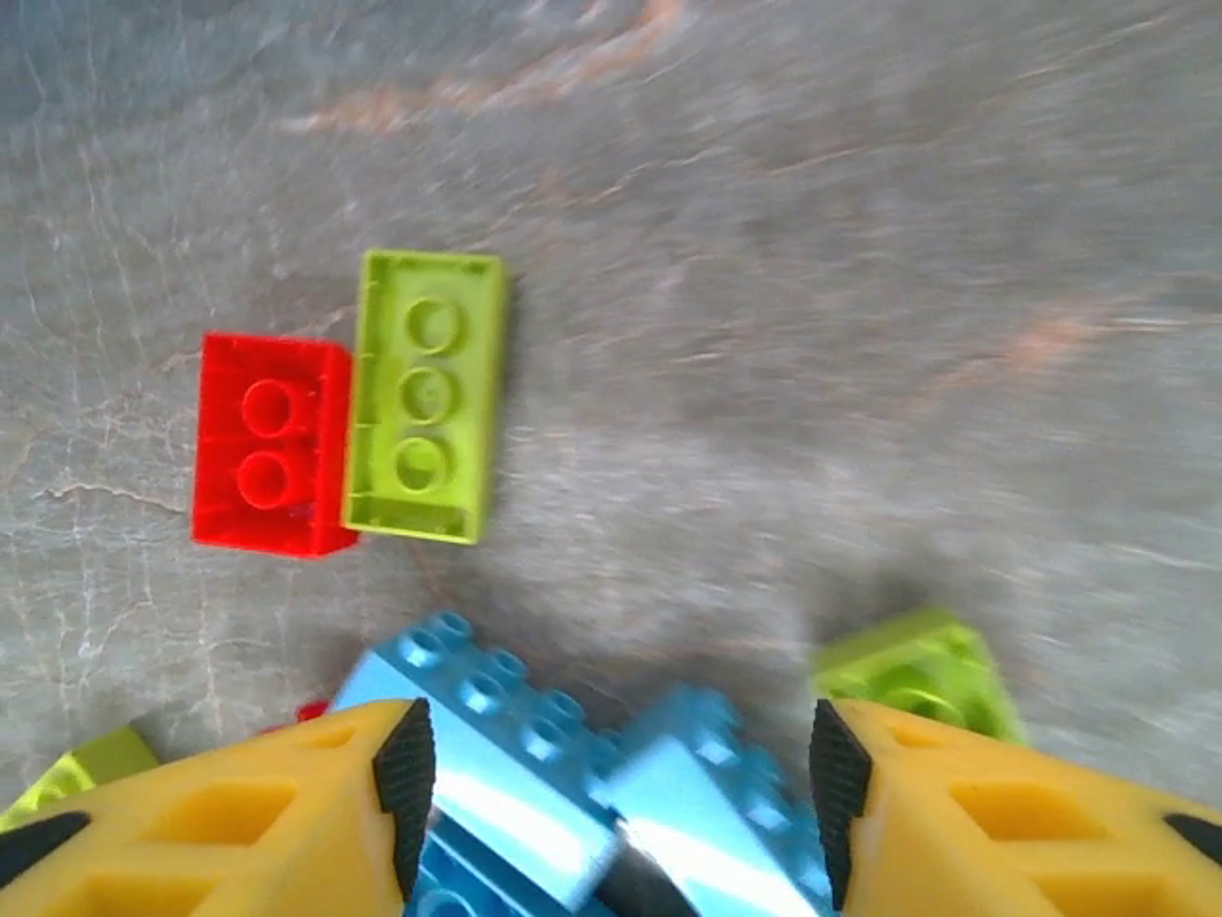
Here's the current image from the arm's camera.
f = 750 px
Operator: If y grows downward from the top of the photo, does the light-blue brick at <520, 763> have a smaller y than the long yellow-green three-by-two brick at <430, 323>?
Robot: no
Operator: If a horizontal line swept up the image from its bottom edge, which would it touch first, the long yellow-green three-by-two brick at <430, 323> or the light-blue brick at <520, 763>?
Robot: the light-blue brick
